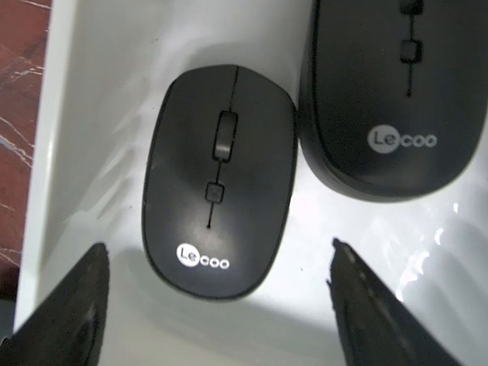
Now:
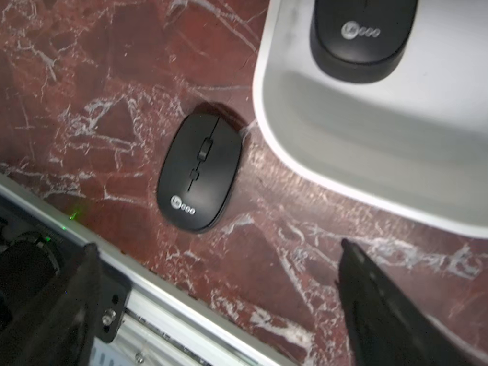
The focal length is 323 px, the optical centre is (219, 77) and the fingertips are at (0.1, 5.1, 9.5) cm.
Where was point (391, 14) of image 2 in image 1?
[243, 246]
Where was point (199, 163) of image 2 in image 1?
out of view
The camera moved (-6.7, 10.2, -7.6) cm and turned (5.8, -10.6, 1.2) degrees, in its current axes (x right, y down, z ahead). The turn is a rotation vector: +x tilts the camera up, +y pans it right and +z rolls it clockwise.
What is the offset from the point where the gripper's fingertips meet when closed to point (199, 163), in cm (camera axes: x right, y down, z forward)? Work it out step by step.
Same point in image 1: out of view, so can't triangulate
Estimated depth ≈ 24.4 cm
Right of the camera ≈ -1.5 cm
Down from the camera ≈ 6.1 cm
From the fingertips = (right, down, depth) − fingertips = (-1.5, 6.1, 24.4) − (0.1, 5.1, 9.5) = (-1.6, 1.0, 14.9) cm
Would closing now pinch that exact spot? no
